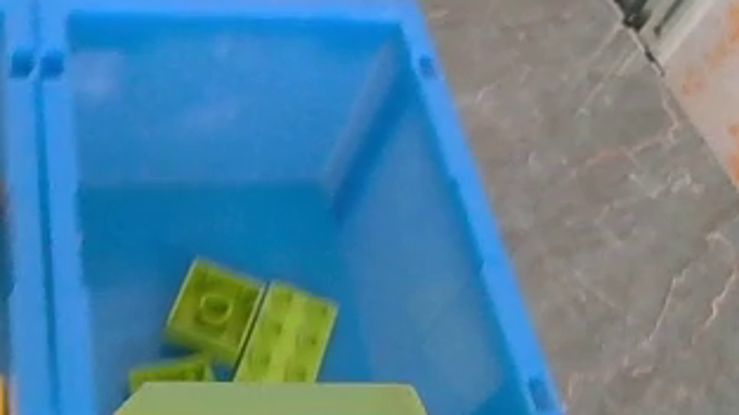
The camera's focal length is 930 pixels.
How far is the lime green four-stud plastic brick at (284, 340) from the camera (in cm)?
40.0
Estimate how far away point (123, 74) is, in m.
0.366
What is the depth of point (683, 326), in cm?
45.7
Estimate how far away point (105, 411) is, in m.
0.366
